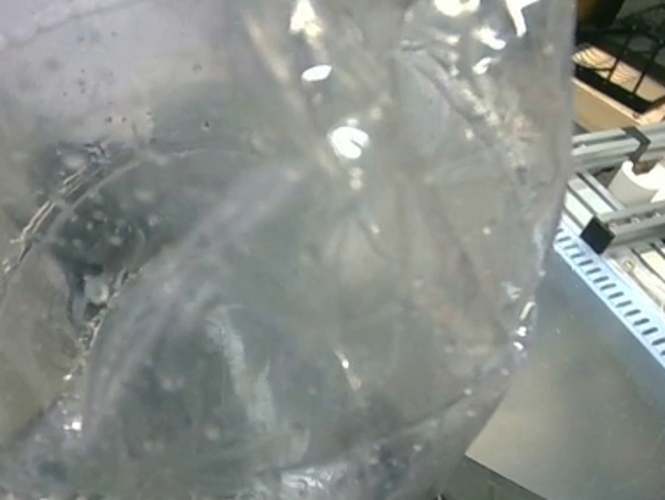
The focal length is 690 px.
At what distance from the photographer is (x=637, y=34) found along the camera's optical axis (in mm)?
2720

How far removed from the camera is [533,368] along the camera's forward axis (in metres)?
0.585

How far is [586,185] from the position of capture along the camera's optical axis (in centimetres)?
80.5

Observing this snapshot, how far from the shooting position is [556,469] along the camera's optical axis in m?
0.518

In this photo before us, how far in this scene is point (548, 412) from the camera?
0.555 meters

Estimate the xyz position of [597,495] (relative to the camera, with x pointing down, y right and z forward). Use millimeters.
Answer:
(178, 191, 511)

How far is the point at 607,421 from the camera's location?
0.564m

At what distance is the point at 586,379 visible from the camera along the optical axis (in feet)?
1.941

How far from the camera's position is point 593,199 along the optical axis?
788 mm

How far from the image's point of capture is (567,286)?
26.48 inches

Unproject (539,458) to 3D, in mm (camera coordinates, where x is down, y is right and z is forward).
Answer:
(155, 152, 521)
